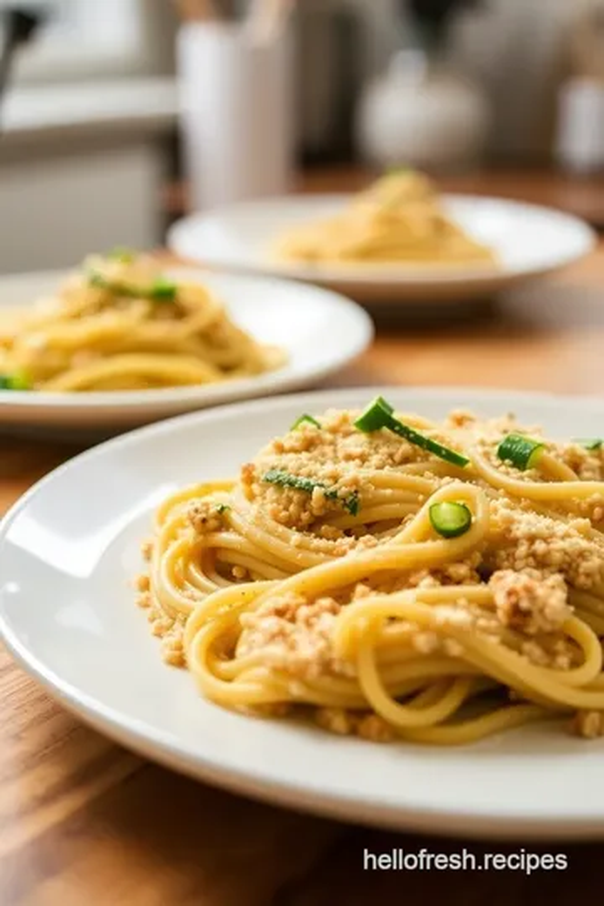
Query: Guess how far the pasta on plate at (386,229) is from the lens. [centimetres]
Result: Roughly 124.8cm from the viewpoint.
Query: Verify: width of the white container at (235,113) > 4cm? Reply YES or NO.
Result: YES
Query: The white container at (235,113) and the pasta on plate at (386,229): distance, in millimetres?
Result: approx 361mm
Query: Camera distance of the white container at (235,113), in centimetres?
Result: Maybe 157.1cm.
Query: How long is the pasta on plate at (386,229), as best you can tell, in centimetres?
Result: It's about 13.1cm long.
